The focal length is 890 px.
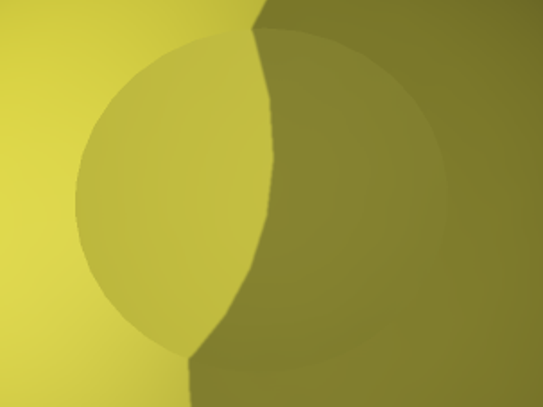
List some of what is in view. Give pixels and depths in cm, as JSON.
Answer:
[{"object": "bowl", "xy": [271, 230], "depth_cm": 13.6}]

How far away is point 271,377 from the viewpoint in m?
0.145

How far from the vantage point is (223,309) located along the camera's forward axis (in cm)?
14.1

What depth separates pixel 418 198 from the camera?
135 millimetres

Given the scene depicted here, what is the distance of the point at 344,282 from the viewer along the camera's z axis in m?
0.140

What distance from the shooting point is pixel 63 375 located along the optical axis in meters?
0.135

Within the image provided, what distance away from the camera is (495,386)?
0.134 meters

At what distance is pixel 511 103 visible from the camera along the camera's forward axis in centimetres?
12.1

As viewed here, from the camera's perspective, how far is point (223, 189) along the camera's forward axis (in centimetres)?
13.3
